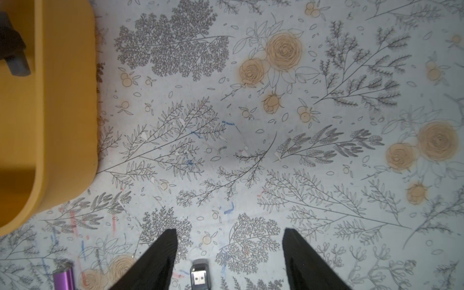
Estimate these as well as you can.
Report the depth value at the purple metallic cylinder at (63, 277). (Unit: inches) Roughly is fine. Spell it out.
Seven inches
